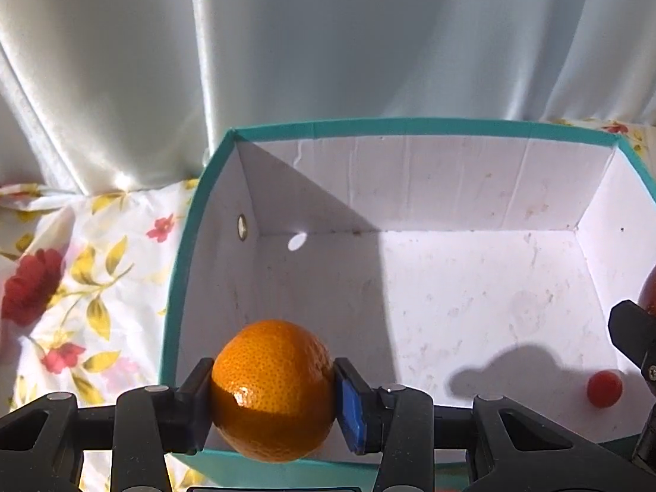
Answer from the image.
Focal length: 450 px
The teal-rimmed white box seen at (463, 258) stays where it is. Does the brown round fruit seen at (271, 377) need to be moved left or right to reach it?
right
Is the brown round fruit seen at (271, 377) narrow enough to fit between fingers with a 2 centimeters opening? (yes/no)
No.
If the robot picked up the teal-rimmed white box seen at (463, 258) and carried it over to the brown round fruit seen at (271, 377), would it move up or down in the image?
down
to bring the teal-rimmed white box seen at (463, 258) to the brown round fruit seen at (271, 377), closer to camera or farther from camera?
closer
